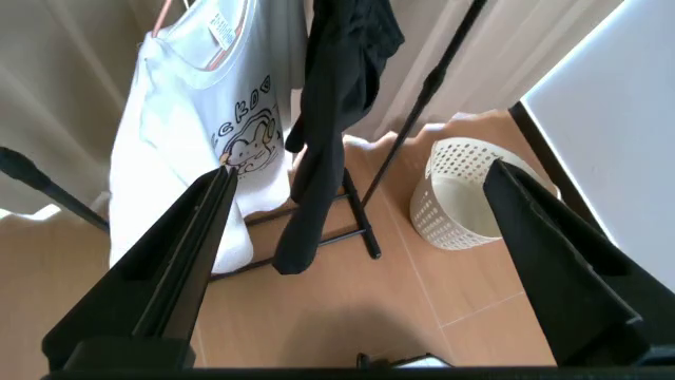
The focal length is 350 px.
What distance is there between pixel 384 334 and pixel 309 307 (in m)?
0.29

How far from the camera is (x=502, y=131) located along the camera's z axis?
1.69 m

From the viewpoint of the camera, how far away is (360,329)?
1.22m

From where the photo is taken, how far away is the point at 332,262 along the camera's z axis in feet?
4.32

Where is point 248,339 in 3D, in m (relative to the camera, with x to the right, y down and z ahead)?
(-0.293, 0.520, 1.167)

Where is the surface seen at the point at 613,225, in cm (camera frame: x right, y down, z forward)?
(115.1, 15.6, 139.4)

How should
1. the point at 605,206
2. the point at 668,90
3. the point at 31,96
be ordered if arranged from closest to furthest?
the point at 31,96 → the point at 668,90 → the point at 605,206

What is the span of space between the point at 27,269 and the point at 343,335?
3.669ft

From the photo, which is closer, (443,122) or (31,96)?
(31,96)

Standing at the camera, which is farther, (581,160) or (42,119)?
(581,160)

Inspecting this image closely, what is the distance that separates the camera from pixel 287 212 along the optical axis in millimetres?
1364

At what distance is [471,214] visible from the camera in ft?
4.70

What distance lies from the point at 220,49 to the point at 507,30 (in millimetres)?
1012

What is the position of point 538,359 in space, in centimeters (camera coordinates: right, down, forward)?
(76.9, 64.7, 127.1)

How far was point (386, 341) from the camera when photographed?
121.9 centimetres

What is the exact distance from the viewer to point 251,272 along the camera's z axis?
1.26 meters

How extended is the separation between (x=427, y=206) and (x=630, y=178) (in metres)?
0.81

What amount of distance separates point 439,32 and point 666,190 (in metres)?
1.00

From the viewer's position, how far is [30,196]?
3.821ft

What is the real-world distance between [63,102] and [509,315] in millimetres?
1569

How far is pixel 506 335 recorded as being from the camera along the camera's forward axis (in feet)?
4.23

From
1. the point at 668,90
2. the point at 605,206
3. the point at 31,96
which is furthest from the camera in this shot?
the point at 605,206
